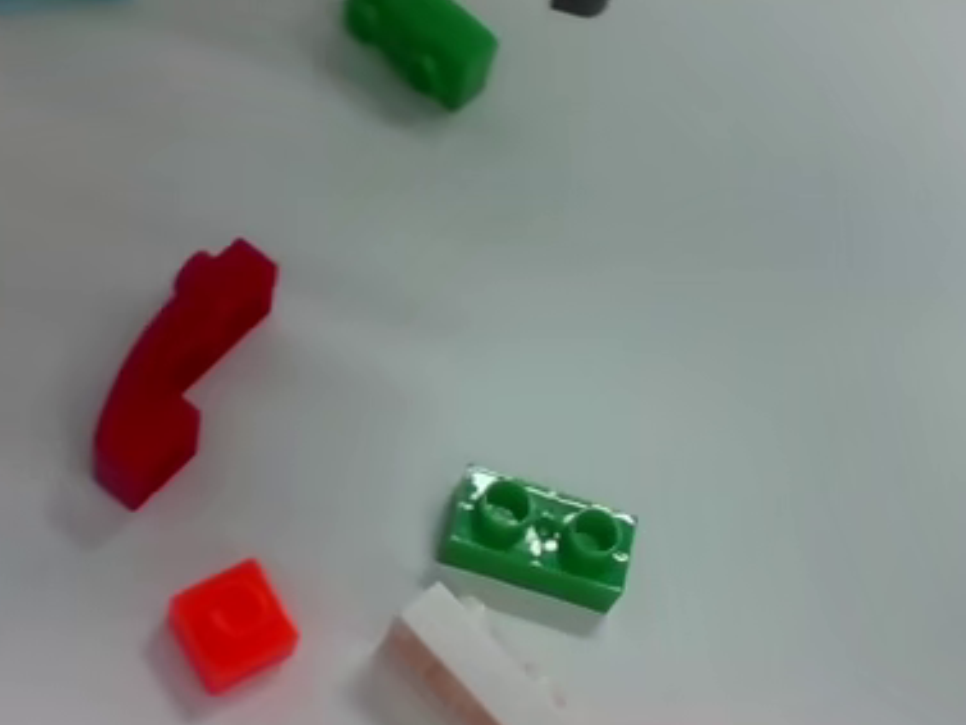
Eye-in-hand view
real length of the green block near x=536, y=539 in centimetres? about 3.1 cm
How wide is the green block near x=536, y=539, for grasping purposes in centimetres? about 1.8 cm
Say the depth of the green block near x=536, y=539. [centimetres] about 26.5 cm
